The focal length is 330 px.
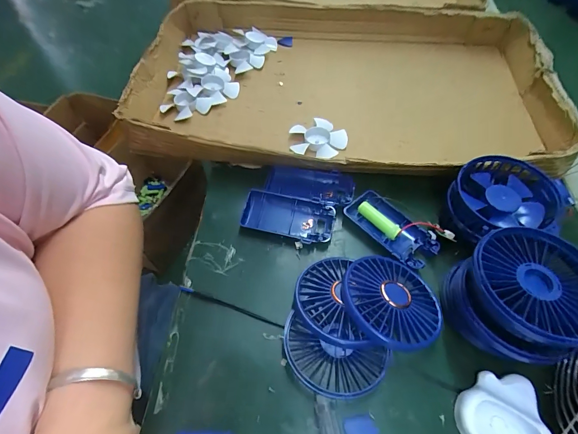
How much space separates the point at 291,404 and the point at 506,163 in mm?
307

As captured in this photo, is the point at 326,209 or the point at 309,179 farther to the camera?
the point at 309,179

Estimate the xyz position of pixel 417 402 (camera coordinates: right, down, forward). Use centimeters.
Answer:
(10.0, 14.5, 25.7)

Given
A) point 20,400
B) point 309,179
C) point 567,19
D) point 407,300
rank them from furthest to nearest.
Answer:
point 567,19 → point 309,179 → point 407,300 → point 20,400

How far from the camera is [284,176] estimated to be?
0.383 m

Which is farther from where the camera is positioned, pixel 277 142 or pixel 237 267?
pixel 277 142

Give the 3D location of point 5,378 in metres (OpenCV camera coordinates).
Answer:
(-0.155, 0.088, 0.180)

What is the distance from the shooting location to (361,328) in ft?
0.840

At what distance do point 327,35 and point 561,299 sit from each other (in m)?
0.488

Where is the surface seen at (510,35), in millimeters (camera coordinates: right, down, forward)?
(323, -265, 479)

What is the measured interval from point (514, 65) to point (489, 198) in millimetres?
291

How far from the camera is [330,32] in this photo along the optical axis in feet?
1.781

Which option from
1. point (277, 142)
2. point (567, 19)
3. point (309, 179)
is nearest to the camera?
point (309, 179)

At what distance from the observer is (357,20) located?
514mm

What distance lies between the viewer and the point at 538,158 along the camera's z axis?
32.9cm

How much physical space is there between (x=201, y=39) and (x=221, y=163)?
269 millimetres

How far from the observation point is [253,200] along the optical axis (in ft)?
1.144

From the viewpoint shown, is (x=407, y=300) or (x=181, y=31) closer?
(x=407, y=300)

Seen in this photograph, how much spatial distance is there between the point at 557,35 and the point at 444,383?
0.718 metres

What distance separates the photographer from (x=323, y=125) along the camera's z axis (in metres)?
0.420

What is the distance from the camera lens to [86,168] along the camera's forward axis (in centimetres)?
27.9

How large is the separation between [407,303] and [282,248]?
0.426ft

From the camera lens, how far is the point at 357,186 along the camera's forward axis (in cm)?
39.6
